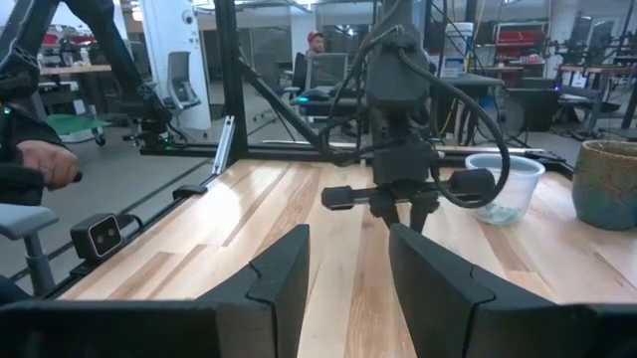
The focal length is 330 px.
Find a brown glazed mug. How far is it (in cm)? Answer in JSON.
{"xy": [604, 178], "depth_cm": 44.1}
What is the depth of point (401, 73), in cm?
31.4
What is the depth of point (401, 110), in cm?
32.9
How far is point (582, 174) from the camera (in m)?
0.473
